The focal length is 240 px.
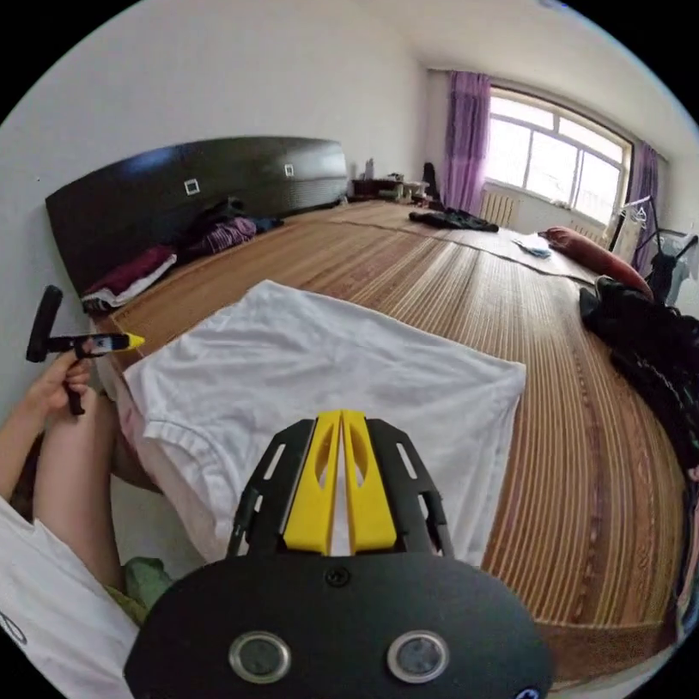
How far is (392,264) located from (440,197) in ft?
16.19

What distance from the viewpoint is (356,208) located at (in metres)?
1.97

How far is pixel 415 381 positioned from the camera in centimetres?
42.1

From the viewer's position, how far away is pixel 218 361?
46.1 centimetres

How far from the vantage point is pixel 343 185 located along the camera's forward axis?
2.48m

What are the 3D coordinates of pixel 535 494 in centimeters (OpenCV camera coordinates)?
(27.3, 19.4, 24.7)

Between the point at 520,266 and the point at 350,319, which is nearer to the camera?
the point at 350,319

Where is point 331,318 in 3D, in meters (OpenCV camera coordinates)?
(-0.043, -0.074, 0.570)

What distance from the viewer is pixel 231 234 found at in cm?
113.2

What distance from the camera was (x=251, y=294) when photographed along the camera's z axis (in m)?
0.68

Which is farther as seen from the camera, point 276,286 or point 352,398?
point 276,286

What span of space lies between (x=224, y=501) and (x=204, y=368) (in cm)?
28.6

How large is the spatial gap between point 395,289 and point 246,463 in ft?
1.90

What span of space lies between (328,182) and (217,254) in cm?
182.1

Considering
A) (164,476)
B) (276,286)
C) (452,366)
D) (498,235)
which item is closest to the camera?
(164,476)

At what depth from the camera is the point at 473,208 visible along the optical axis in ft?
13.44

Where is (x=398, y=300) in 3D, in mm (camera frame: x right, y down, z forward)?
(131, -133, 640)

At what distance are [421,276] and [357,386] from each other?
510mm

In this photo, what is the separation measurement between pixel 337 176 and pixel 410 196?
1.02 metres

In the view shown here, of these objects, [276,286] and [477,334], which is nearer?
[477,334]

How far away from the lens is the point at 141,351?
1.639ft

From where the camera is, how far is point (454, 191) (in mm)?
4159

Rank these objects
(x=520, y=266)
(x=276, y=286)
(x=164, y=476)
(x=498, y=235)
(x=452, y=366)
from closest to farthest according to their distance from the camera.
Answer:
(x=164, y=476)
(x=452, y=366)
(x=276, y=286)
(x=520, y=266)
(x=498, y=235)
